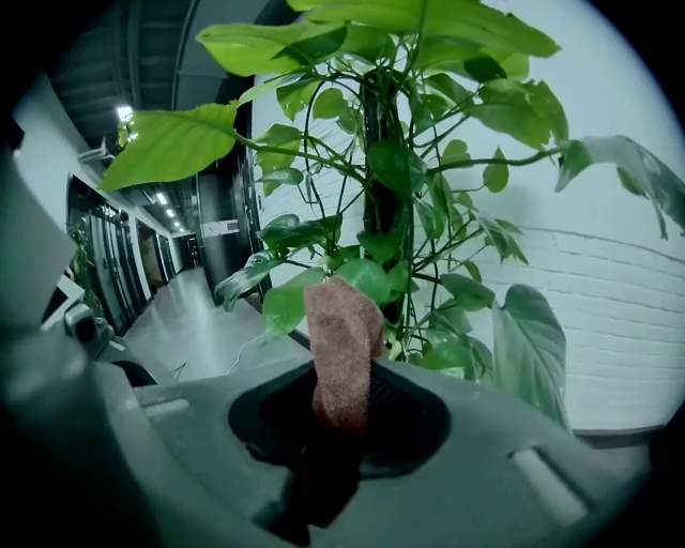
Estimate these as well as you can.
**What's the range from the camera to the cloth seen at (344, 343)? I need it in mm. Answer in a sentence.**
Looking through the camera, the cloth seen at (344, 343) is about 83 mm away.

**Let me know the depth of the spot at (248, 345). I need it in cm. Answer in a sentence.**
The depth of the spot at (248, 345) is 151.4 cm.

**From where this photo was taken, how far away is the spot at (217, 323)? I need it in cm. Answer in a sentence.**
The spot at (217, 323) is at a depth of 194.4 cm.

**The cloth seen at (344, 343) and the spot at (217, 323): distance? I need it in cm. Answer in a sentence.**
A straight line from the cloth seen at (344, 343) to the spot at (217, 323) would be 270.6 cm long.

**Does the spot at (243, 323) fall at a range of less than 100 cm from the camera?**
nope

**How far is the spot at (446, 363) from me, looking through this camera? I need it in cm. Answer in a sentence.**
From where the picture was taken, the spot at (446, 363) is about 17.7 cm away.

